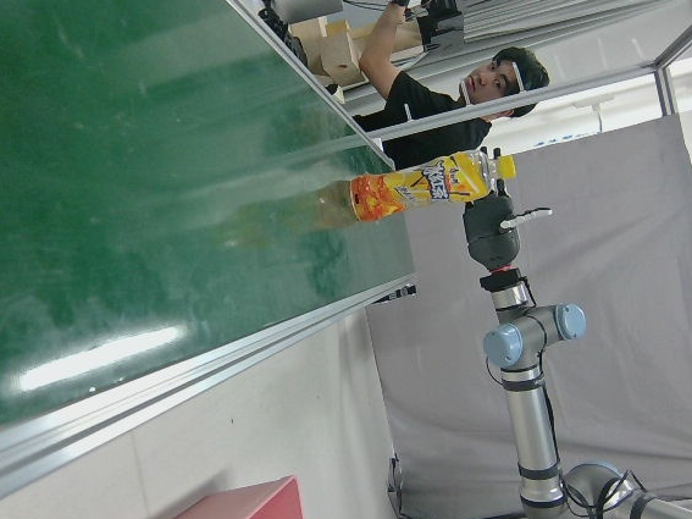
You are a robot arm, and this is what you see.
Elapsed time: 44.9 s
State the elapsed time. 44.9 s
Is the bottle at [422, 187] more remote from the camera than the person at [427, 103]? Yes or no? no
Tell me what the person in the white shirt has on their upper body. The person's shirt is black, not white.
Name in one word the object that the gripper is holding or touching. Bottle
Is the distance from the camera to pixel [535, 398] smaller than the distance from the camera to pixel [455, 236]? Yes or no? yes
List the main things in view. bottle, robot arm, green table, person, cardboard boxes, red box-like object
